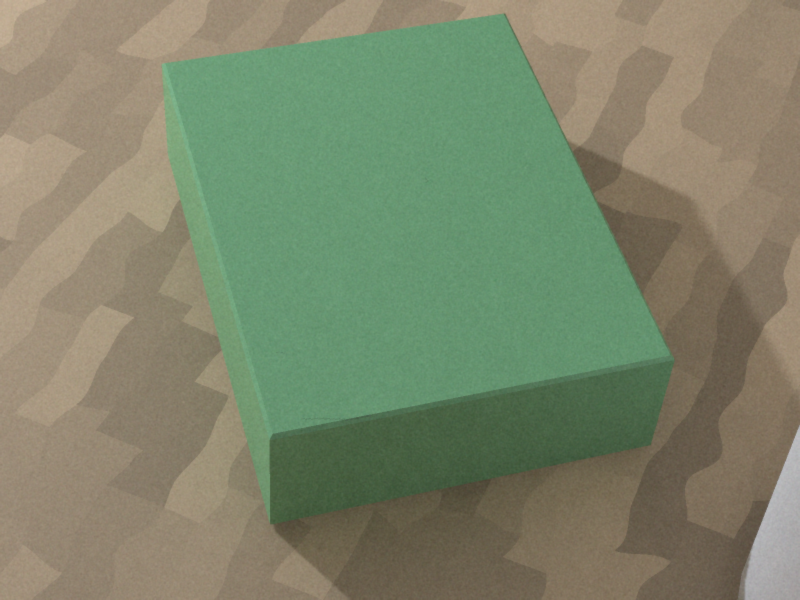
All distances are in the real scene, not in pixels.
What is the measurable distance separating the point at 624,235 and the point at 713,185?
0.030m

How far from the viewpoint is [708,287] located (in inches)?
15.81

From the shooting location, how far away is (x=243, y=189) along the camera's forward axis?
1.216 feet

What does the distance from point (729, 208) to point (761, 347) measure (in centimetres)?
4.4

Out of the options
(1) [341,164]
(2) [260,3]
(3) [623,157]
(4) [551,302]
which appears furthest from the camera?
(2) [260,3]

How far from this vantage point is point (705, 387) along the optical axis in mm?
382

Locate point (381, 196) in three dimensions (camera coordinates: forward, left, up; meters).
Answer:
(0.372, 0.004, 0.023)

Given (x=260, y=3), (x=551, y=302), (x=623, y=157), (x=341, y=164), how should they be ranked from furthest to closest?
(x=260, y=3)
(x=623, y=157)
(x=341, y=164)
(x=551, y=302)

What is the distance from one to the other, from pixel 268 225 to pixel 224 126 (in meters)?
0.032

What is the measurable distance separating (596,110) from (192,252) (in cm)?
11.4

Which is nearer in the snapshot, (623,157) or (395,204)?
(395,204)

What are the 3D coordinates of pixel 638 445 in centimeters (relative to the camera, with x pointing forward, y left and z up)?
(36.8, -5.2, -3.2)

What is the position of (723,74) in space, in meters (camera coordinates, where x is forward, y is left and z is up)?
(0.451, -0.086, 0.060)

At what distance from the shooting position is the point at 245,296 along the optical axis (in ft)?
1.151

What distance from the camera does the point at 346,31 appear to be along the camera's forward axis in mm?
454

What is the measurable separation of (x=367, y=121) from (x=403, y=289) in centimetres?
5.1

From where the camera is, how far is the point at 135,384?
1.227ft

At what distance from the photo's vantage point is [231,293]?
351 millimetres

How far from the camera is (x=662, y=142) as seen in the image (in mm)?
433

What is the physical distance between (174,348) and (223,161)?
0.043 metres

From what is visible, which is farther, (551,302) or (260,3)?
(260,3)

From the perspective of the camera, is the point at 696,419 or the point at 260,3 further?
the point at 260,3

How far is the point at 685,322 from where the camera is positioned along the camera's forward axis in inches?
15.52
